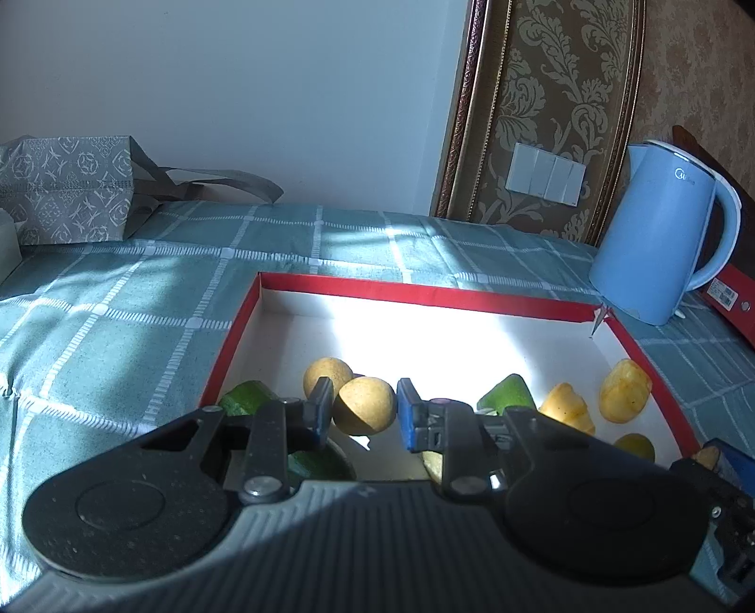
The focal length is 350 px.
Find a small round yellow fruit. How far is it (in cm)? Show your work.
Position in the image: (365, 403)
Opposite edges: (364, 376), (364, 435)
Apparent size = 435 - 376 = 59 px
Physical size ≈ 2.7 cm
Depth = focal length · physical size / apparent size = 350 · 2.7 / 59 = 16.0 cm
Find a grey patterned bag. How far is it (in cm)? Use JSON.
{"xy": [90, 188], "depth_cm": 29.2}
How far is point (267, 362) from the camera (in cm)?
21.7
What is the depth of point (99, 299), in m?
0.238
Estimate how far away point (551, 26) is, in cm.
40.9
